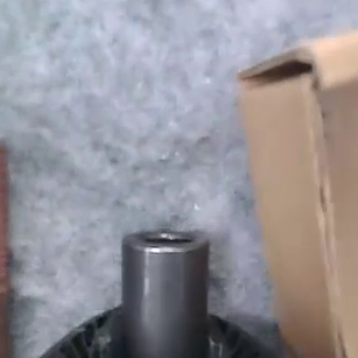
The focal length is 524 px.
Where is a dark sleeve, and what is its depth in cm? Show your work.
Pixel: (162, 315)
Edges: (113, 322), (208, 316)
Size in the image = sqrt((208 - 113)**2 + (322 - 316)**2) = 95 px
Real size ~ 2.2 cm
Depth = focal length * real size / size in the image = 524 * 2.2 / 95 = 12.1 cm
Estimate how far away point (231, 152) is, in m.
0.146
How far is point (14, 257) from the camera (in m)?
0.139
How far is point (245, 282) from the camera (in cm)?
15.3
